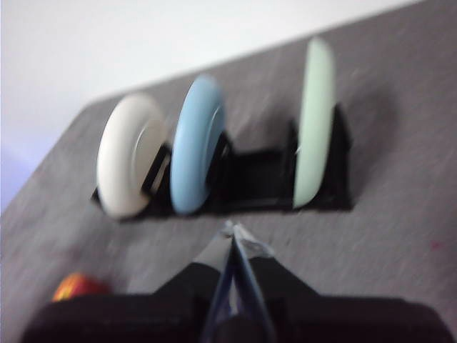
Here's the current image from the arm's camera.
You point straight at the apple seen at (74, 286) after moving 21.3 cm to the left and 22.8 cm down.
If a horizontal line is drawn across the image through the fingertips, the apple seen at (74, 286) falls below it.
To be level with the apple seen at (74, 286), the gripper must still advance 23.3 cm.
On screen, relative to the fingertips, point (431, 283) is lower.
